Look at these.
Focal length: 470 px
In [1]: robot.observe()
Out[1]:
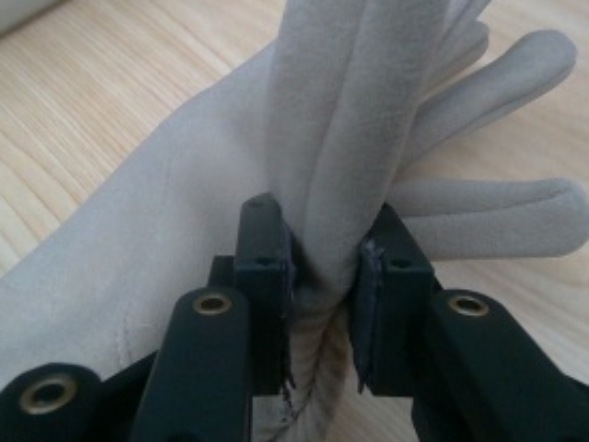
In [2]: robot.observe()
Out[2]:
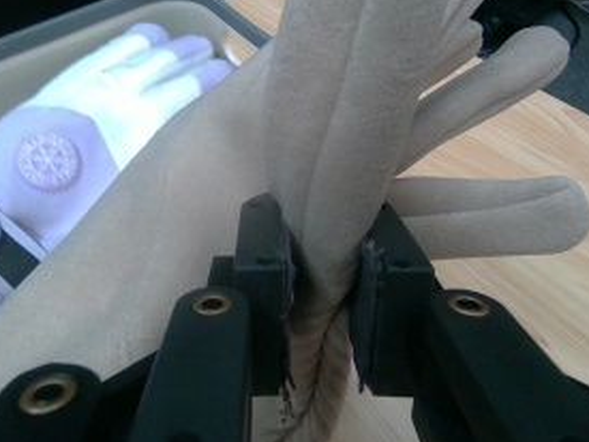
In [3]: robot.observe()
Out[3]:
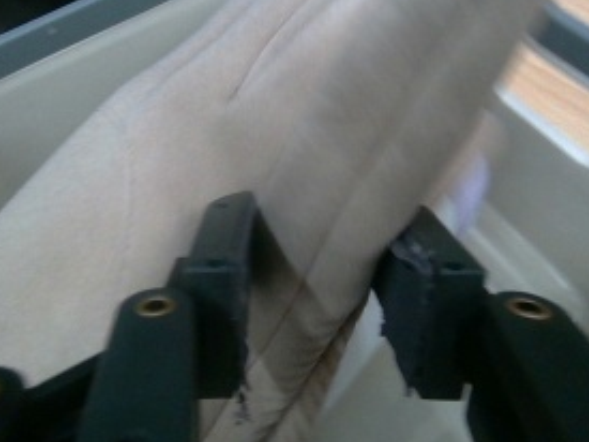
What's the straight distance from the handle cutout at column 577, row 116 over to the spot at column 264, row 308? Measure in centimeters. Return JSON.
{"result_cm": 20.5}
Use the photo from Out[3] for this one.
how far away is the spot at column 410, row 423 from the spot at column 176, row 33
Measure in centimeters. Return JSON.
{"result_cm": 16.5}
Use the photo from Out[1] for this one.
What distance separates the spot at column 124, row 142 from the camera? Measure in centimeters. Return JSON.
{"result_cm": 17.7}
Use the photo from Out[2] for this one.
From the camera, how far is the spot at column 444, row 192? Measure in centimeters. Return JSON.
{"result_cm": 10.9}
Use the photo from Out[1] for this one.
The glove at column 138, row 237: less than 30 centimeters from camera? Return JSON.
{"result": true}
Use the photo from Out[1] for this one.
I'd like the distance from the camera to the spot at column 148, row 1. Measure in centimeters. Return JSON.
{"result_cm": 21.9}
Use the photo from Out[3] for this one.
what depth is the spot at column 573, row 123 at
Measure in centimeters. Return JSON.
{"result_cm": 22.7}
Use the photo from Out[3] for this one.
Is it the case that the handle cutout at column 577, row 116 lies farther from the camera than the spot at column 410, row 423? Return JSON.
{"result": true}
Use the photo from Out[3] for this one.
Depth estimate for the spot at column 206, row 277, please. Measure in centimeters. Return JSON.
{"result_cm": 7.1}
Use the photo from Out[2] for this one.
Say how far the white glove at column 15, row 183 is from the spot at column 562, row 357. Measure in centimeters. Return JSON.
{"result_cm": 29.3}
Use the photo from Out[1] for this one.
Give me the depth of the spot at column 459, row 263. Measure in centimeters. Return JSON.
{"result_cm": 14.7}
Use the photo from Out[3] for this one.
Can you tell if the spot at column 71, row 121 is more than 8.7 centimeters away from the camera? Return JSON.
{"result": true}
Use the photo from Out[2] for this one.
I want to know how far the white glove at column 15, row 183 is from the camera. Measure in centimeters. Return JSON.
{"result_cm": 22.0}
